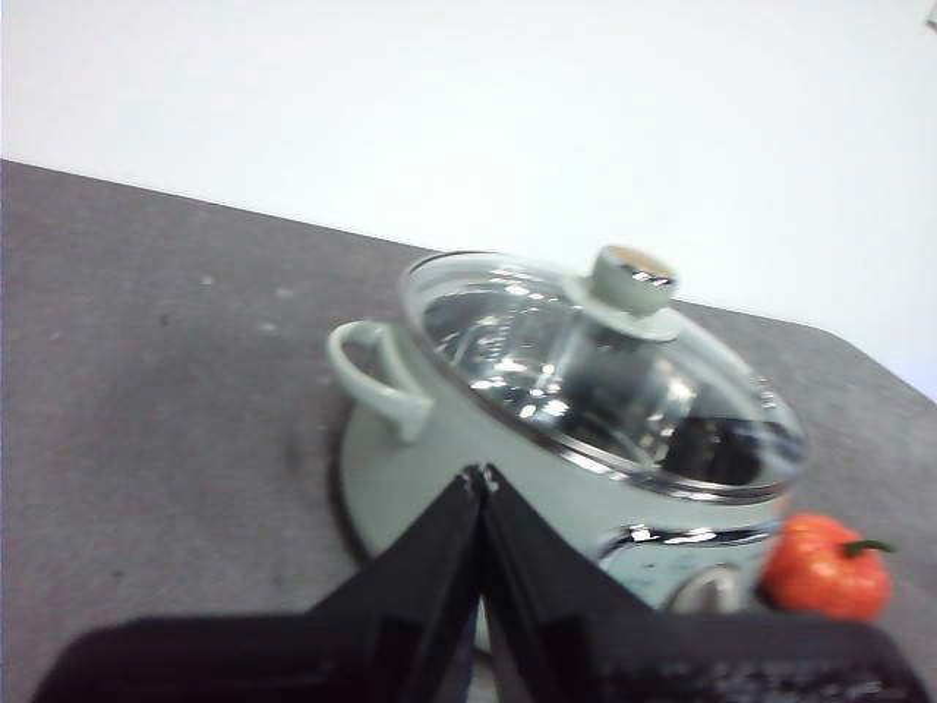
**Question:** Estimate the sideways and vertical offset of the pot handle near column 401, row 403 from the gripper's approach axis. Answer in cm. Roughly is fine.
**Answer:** left 4 centimeters, down 6 centimeters

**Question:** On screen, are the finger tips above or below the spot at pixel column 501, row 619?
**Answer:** above

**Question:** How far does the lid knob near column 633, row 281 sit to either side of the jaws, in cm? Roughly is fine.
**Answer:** right 8 centimeters

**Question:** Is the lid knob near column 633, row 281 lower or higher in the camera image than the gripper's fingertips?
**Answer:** higher

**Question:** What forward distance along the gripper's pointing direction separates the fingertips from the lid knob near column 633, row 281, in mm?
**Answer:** roughly 216 millimeters

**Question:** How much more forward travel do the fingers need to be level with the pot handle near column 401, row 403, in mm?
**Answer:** roughly 161 millimeters

